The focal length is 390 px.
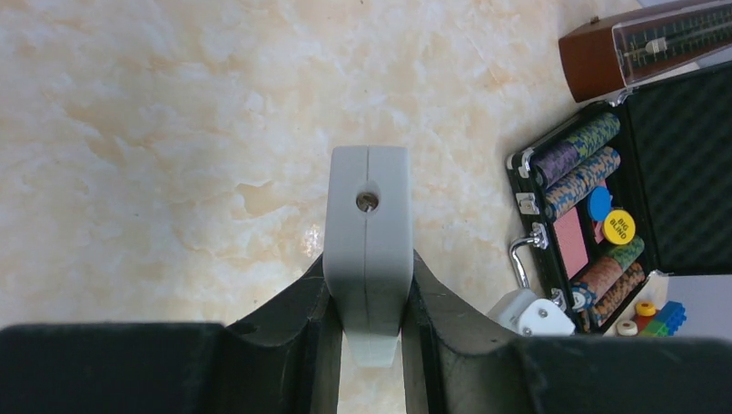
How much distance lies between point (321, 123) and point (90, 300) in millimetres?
224

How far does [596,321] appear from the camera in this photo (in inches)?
21.09

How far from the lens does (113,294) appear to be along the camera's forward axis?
281 millimetres

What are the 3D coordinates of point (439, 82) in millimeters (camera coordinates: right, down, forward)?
(79, -135, 423)

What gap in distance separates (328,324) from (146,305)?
9.75 inches

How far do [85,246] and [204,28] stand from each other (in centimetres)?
18.3

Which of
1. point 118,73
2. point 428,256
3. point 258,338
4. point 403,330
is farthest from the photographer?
point 428,256

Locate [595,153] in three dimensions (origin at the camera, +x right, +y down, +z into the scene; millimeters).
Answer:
(311, -72, 524)

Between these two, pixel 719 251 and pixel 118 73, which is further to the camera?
pixel 719 251

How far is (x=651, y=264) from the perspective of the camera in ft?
1.973

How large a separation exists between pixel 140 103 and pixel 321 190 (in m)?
0.157

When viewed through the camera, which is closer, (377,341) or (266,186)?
(377,341)

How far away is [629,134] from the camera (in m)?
0.549

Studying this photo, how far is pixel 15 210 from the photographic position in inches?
9.93

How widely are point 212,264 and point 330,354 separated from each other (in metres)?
0.236

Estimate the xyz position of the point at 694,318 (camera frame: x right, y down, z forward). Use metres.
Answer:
(0.615, 0.209, 0.720)

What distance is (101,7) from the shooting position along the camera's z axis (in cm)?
27.0

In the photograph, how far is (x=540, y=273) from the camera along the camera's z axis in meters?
0.509

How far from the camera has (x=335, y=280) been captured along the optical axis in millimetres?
96

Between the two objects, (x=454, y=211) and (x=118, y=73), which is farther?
(x=454, y=211)

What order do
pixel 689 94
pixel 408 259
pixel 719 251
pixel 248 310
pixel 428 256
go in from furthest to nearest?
1. pixel 719 251
2. pixel 689 94
3. pixel 428 256
4. pixel 248 310
5. pixel 408 259

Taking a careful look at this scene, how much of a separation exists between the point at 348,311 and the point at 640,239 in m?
0.621

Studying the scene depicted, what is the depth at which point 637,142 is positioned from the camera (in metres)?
0.556
